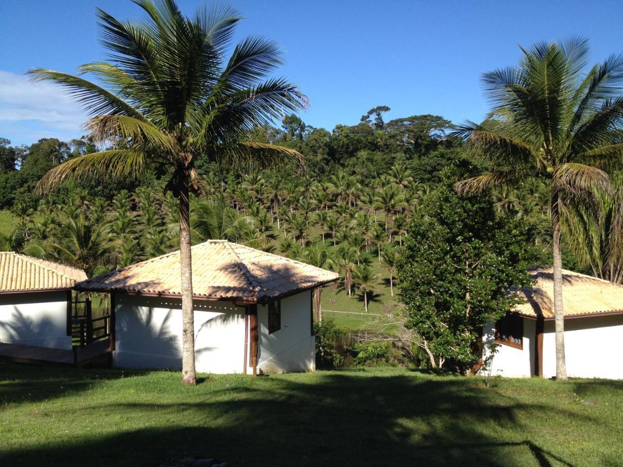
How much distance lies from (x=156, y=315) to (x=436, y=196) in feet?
29.3

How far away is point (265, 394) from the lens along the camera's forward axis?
9344mm

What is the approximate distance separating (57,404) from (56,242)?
22106mm

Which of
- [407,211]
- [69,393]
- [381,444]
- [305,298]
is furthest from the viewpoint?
[407,211]

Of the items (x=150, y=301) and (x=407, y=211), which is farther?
(x=407, y=211)

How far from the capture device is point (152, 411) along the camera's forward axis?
7.85 m

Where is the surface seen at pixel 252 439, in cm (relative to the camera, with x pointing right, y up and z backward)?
(-78, -273, -644)

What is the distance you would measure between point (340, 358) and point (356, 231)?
28627mm

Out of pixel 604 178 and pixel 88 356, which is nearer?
pixel 604 178

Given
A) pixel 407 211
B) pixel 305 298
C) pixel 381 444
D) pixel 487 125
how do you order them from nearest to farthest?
pixel 381 444 < pixel 487 125 < pixel 305 298 < pixel 407 211

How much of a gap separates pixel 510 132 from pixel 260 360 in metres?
8.84

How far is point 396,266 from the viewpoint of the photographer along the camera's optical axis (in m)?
16.0

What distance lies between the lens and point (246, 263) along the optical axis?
49.2ft

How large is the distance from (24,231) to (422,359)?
147 ft

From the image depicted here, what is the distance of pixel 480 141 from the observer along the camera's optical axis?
459 inches

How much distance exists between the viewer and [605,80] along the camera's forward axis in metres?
11.3

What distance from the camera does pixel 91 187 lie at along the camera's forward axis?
70312mm

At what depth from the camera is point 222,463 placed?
5.12 meters

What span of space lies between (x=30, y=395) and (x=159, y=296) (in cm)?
449

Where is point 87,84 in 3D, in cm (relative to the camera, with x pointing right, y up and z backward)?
(-396, 264, -862)

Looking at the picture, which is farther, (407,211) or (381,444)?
(407,211)

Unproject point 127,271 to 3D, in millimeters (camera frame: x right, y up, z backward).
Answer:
(-5809, -1204, -15352)

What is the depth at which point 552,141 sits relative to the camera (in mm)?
11867
